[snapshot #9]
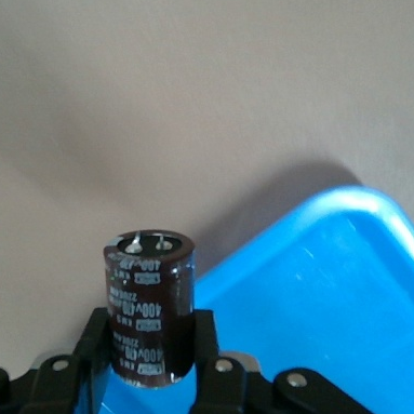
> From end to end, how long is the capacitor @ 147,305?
51 mm
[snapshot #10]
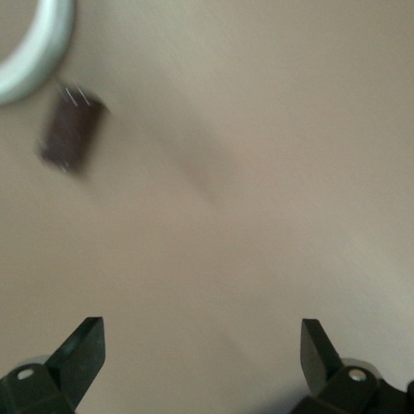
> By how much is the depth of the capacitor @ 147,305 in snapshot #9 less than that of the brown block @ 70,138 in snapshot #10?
126 mm
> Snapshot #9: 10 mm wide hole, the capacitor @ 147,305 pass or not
no
